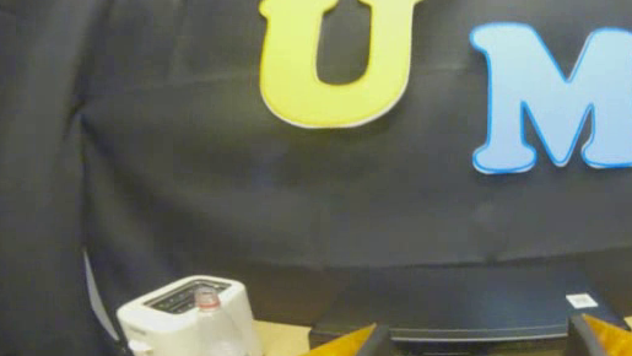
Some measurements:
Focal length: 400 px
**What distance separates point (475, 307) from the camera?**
42.1 centimeters.

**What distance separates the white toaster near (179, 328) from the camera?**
49.0 centimeters.

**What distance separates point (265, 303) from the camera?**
81.8 centimeters.

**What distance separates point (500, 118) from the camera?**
64.6 centimeters.

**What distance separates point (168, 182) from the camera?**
85.4 centimeters.

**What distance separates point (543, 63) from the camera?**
61.6 centimeters.

